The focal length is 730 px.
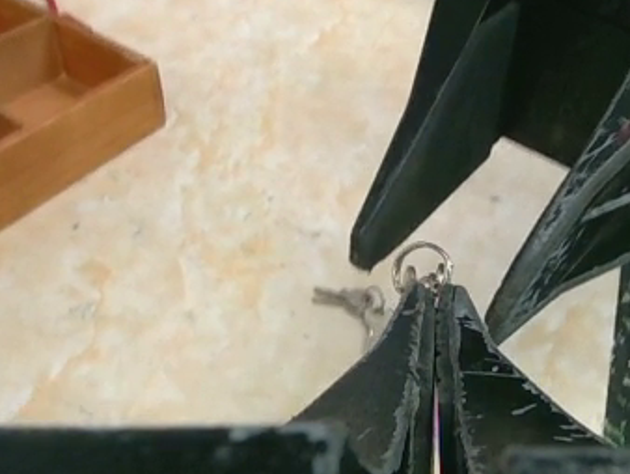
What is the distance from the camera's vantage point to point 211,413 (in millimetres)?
351

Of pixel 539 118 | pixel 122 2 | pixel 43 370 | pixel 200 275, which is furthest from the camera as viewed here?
pixel 122 2

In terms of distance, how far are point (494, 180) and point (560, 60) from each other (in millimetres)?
272

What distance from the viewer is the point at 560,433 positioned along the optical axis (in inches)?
2.94

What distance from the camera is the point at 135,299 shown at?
397 millimetres

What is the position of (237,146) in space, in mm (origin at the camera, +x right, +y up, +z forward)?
(-49, 59, 485)

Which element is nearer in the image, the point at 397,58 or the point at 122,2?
the point at 397,58

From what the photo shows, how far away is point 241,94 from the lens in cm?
52.6

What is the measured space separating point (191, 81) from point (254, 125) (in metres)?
0.067

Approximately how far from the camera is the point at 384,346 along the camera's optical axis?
10.9cm

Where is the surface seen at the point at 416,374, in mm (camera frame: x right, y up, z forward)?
(14, -18, 98)

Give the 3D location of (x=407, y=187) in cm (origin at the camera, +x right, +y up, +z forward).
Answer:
(2.4, 1.3, 18.6)

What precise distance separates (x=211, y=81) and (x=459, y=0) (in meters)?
0.374

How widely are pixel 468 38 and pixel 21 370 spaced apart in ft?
0.919

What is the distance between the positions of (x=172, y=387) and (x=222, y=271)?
7.4 cm

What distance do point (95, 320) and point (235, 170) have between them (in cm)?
13.0

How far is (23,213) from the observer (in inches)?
17.15

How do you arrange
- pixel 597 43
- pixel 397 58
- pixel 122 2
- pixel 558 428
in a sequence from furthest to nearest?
1. pixel 122 2
2. pixel 397 58
3. pixel 597 43
4. pixel 558 428

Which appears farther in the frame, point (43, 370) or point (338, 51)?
point (338, 51)

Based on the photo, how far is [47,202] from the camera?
446 mm

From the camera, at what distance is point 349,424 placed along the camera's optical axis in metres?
0.081

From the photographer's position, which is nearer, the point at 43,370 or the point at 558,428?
the point at 558,428

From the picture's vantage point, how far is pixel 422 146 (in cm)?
18.3
